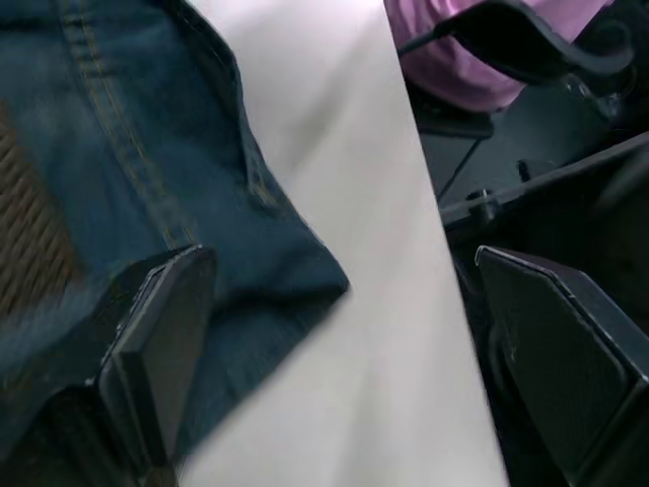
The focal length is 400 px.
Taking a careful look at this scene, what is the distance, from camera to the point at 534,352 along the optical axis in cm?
7.7

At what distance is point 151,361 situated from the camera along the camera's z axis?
6.0 centimetres

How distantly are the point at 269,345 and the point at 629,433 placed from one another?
0.133 meters

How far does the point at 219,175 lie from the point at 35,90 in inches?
3.82

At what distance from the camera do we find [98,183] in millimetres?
189

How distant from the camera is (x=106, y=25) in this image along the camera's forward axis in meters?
0.225

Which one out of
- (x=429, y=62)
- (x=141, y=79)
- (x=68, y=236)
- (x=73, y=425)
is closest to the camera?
(x=73, y=425)

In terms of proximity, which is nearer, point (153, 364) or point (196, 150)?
point (153, 364)

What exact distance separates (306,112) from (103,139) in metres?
0.118

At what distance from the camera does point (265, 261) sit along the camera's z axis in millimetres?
185

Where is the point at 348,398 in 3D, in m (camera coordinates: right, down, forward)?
(0.010, 0.067, 0.173)

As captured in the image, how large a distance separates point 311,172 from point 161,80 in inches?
4.00

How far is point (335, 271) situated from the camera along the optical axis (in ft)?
0.639

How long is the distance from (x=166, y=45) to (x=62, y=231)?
13.5cm

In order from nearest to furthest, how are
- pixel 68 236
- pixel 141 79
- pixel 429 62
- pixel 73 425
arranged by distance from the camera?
pixel 73 425 < pixel 68 236 < pixel 141 79 < pixel 429 62

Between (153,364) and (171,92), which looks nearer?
(153,364)

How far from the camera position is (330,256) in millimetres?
199

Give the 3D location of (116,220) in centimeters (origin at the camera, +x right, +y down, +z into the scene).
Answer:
(-9.5, -1.0, 18.2)

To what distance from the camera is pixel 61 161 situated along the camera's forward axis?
187mm

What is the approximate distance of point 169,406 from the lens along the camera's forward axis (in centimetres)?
6.7

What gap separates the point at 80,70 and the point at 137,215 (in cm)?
9.4

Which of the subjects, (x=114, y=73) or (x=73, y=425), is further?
(x=114, y=73)

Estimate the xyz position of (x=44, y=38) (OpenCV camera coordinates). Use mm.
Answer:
(-148, -108, 209)
